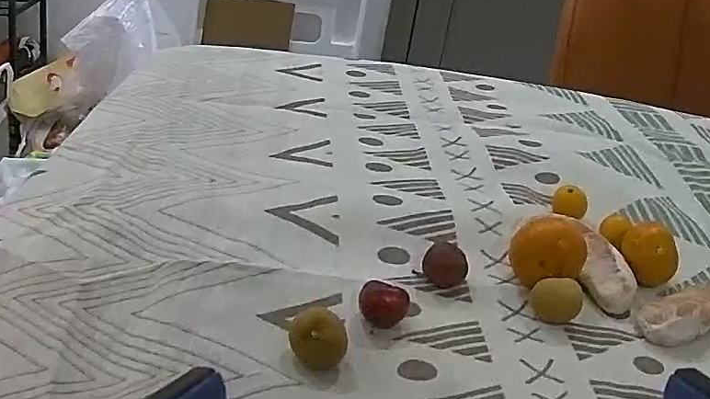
the large orange at pixel (548, 247) depth value: 37.4 centimeters.
depth reading for the round brown-green fruit at pixel (318, 335): 29.4 centimeters.
the round brown-green fruit at pixel (318, 335) aperture needed: 2.5 centimeters.
estimated width of the large orange at pixel (548, 247): 4.4 centimeters.
